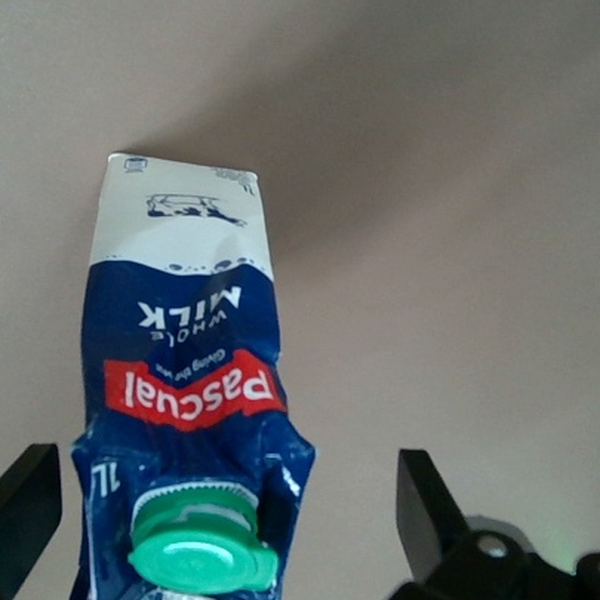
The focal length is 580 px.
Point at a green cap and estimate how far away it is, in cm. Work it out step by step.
Position in the image: (197, 544)
Endpoints: (132, 538), (257, 538)
Span in pixels = 257 - 132 = 125 px
Real span ≈ 2.9 cm
Depth = focal length * real span / span in pixels = 580 * 2.9 / 125 = 13.5 cm
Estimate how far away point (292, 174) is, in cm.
29.6
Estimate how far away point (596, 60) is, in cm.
28.4
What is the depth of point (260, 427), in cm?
14.2
